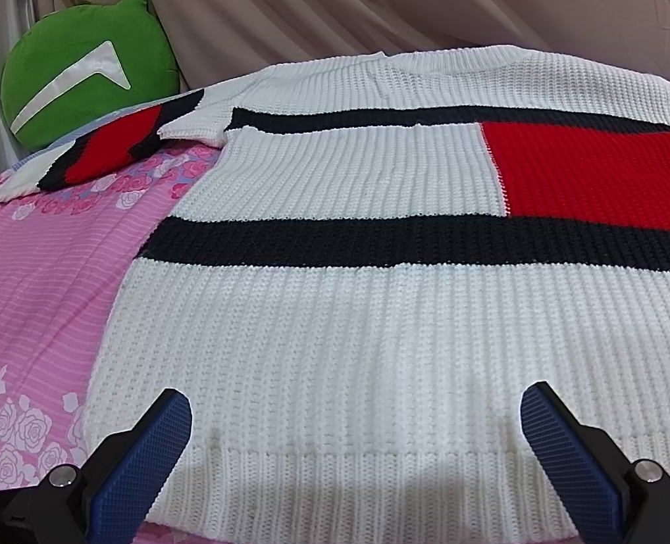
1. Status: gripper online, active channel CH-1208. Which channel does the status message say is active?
CH-1208
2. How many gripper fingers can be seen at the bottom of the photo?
Two gripper fingers can be seen.
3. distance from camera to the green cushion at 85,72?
21.6 inches
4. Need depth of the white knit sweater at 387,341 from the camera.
6.6 inches
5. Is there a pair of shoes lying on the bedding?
No, there isn't.
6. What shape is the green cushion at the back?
Rounded
